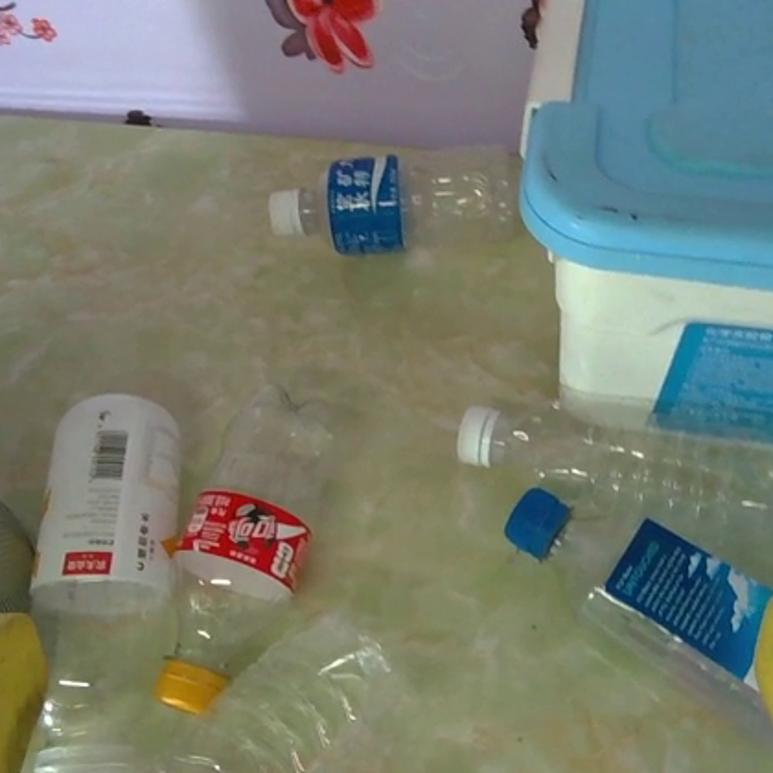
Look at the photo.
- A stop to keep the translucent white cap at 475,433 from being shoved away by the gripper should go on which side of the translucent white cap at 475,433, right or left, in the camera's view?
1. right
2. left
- 1. right
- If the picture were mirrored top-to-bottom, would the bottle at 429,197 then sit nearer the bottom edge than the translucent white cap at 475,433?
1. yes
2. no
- 1. yes
